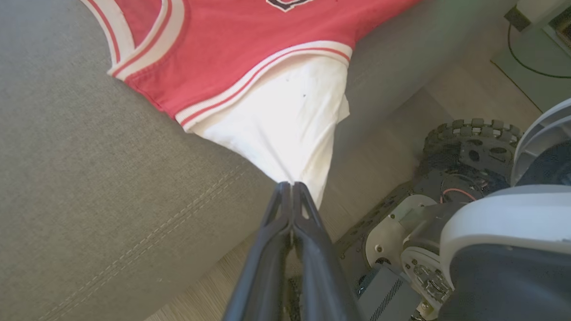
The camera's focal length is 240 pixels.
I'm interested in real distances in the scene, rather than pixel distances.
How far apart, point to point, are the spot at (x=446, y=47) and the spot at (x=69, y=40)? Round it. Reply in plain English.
Taking depth into account, the spot at (x=446, y=47) and the spot at (x=69, y=40) are 0.40m apart.
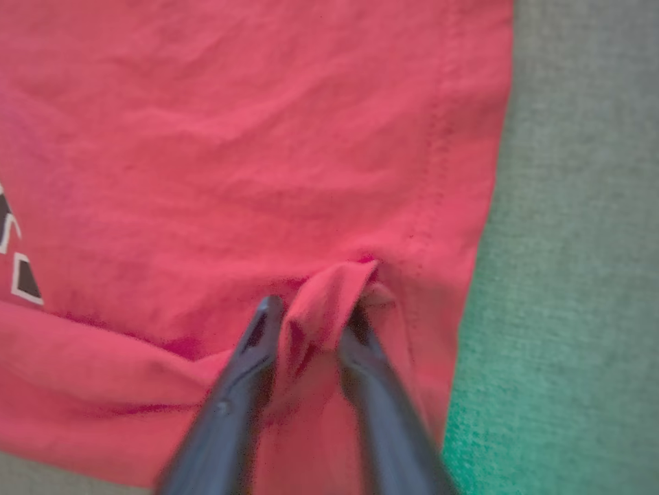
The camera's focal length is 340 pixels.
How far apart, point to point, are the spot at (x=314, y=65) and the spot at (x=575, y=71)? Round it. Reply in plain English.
Taking depth into account, the spot at (x=314, y=65) and the spot at (x=575, y=71) are 0.08m apart.
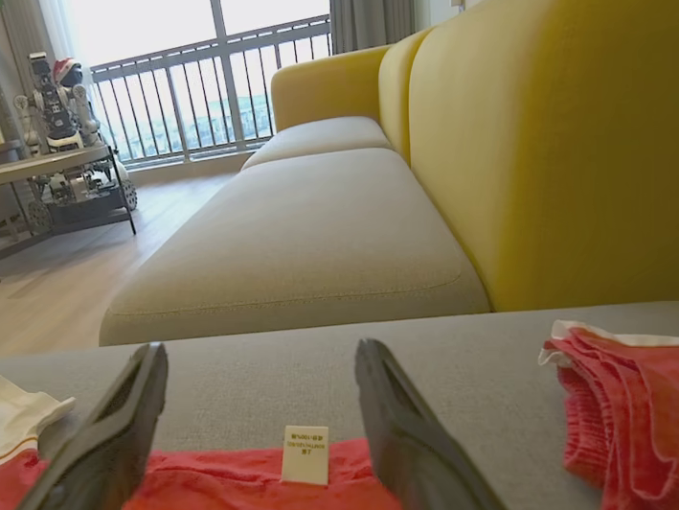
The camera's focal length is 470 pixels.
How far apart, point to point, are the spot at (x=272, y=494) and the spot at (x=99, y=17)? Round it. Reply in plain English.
Taking depth into account, the spot at (x=272, y=494) and the spot at (x=99, y=17) are 4.37m apart.
